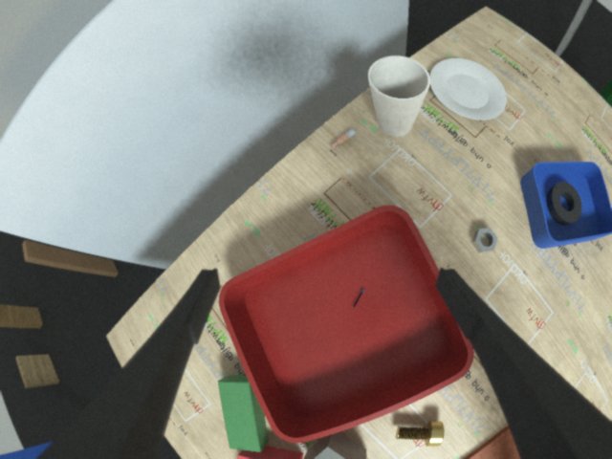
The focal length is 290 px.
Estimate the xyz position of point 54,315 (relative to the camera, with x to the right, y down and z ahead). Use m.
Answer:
(-2.161, 0.734, 1.719)

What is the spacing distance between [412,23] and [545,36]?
3.907 feet

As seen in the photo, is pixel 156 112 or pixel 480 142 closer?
pixel 480 142

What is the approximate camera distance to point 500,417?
293mm

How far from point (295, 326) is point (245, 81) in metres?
0.516

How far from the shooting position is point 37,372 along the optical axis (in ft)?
4.669

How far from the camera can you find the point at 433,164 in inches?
15.85

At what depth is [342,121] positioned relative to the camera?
451 mm

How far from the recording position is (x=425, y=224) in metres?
0.387

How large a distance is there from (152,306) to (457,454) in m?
0.559

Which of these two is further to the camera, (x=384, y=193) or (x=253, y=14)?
(x=253, y=14)

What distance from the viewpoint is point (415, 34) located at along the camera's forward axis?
5.150 feet

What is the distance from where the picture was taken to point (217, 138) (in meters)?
0.655

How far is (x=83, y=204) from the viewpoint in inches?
19.37

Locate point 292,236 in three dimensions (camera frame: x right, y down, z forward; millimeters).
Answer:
(-20, 11, 424)

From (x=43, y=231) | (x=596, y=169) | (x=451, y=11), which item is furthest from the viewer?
(x=451, y=11)

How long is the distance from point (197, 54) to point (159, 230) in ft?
1.656

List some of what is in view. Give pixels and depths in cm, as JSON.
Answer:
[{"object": "bolt", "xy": [428, 433], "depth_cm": 29.3}, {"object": "nut", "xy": [489, 235], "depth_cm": 35.3}, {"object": "cup", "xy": [399, 85], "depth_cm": 38.5}, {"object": "battery", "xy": [342, 139], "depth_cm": 43.3}, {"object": "block", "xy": [242, 414], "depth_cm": 33.9}, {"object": "bin", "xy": [338, 343], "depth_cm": 37.2}]
